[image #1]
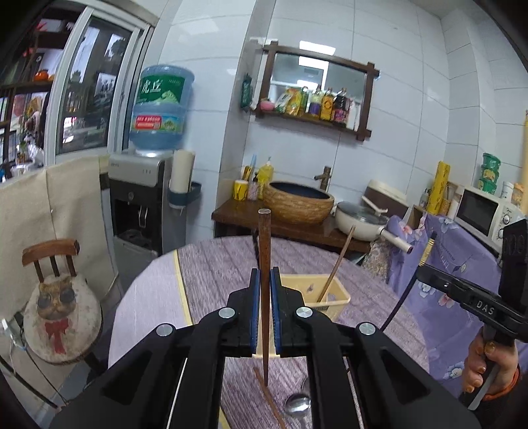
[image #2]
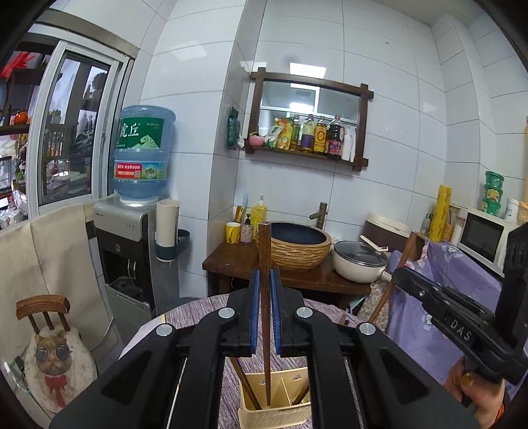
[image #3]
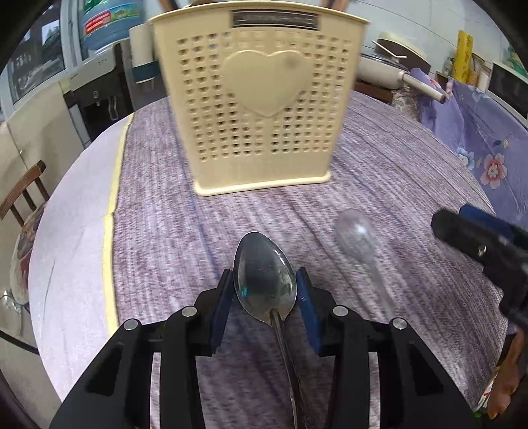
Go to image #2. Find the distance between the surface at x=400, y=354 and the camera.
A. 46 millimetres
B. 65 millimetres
A.
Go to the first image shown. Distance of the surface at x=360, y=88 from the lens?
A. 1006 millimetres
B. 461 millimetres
A.
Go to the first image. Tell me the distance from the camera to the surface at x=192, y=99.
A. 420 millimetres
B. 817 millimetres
B.
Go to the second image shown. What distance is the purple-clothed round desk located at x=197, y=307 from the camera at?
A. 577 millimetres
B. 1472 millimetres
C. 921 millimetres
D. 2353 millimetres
A.
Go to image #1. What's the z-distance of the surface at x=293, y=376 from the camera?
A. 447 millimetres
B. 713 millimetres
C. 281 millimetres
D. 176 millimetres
C.
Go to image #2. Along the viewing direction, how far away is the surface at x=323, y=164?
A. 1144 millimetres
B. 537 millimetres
A.
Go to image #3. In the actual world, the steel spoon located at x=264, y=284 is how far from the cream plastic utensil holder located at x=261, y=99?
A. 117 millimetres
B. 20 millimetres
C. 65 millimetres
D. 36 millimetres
A.
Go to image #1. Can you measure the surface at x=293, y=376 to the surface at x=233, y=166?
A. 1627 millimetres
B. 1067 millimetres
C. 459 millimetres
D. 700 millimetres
B.
